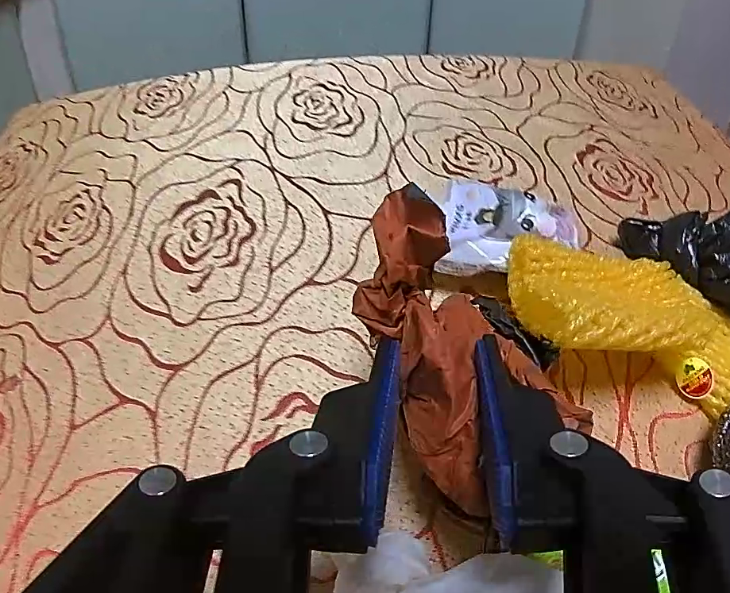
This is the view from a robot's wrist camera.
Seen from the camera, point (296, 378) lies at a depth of 202 mm.
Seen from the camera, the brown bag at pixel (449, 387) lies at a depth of 108 mm.
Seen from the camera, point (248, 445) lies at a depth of 182 mm.
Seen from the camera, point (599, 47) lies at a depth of 889 mm.
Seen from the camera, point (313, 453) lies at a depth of 78 mm.
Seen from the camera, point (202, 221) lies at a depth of 262 mm.
